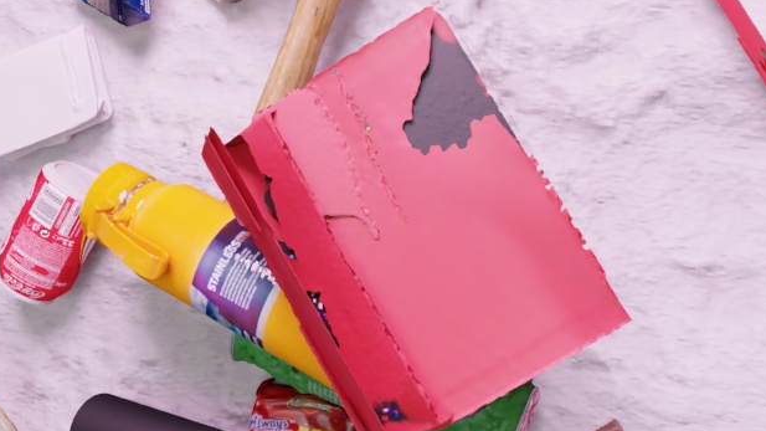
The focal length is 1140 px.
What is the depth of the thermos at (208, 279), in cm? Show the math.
Opposite edges: (84, 229), (324, 371)
Real span across the view ≈ 19.2 cm
Apparent span = √((324 - 84)² + (371 - 229)²) = 279 px
Distance = focal length · real span / apparent span = 1140 · 19.2 / 279 = 78.5 cm
